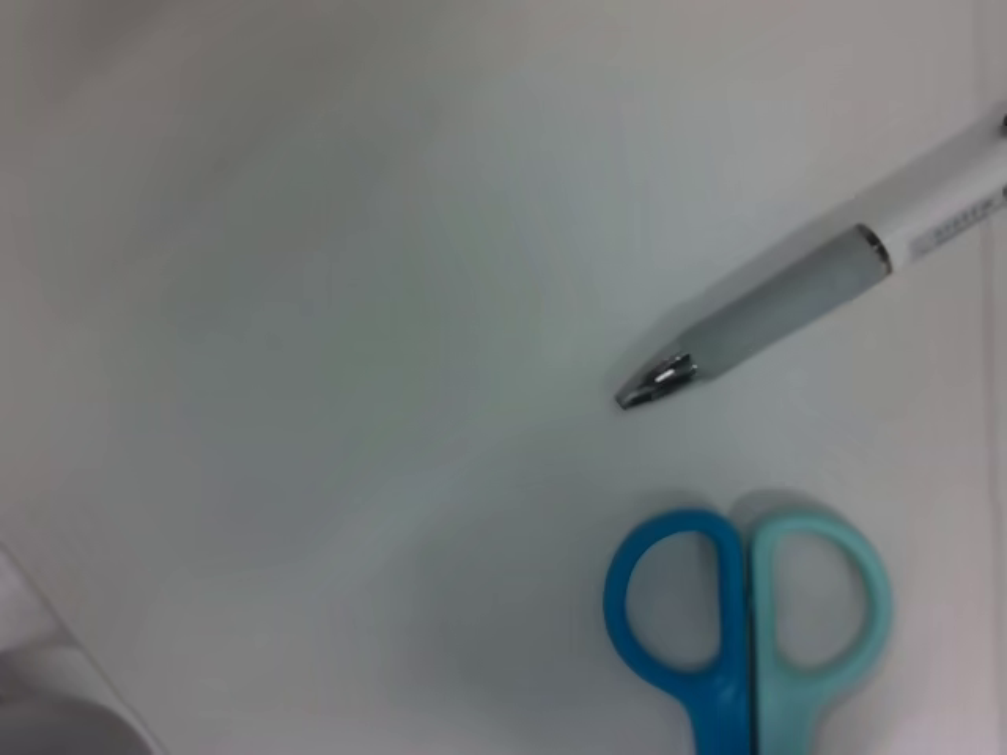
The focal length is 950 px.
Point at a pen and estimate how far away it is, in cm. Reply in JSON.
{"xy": [858, 258], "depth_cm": 17.6}
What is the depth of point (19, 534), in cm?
19.7
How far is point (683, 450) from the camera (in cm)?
18.7
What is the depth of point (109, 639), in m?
0.194
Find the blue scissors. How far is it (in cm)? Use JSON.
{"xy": [789, 696], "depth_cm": 17.8}
